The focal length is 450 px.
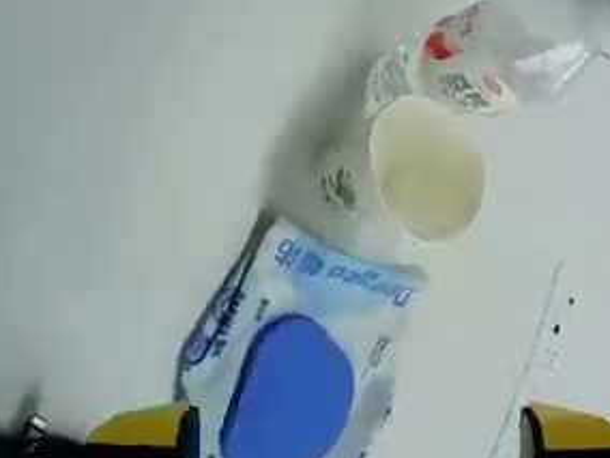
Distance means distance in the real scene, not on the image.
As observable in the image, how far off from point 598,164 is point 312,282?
13.49 inches

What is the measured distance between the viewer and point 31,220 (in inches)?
8.18

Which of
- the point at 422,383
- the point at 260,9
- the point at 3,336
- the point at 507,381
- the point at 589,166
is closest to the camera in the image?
the point at 3,336

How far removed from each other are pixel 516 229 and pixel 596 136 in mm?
169

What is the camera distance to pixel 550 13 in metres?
0.156

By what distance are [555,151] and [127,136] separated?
1.155ft

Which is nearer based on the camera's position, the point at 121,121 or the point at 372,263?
the point at 121,121

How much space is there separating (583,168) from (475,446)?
0.928 ft

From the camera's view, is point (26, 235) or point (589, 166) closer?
point (26, 235)

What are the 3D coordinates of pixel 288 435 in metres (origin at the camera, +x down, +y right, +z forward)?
(0.125, -0.012, 0.255)

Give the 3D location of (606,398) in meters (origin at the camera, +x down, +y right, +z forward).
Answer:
(0.209, 0.351, 0.424)

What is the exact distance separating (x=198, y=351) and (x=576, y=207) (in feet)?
1.177

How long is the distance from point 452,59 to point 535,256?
0.227m

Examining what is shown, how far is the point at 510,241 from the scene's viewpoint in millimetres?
341

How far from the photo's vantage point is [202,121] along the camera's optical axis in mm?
244

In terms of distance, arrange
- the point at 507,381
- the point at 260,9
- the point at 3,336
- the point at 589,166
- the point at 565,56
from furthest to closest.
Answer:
1. the point at 589,166
2. the point at 507,381
3. the point at 260,9
4. the point at 3,336
5. the point at 565,56

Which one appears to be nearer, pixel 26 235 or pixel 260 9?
pixel 26 235

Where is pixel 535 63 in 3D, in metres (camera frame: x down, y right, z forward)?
(-0.072, 0.100, 0.170)

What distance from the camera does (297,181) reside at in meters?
0.267

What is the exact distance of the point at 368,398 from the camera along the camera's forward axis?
0.906ft

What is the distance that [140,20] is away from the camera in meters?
0.226

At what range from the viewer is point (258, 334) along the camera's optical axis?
25.2 cm

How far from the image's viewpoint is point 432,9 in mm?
305
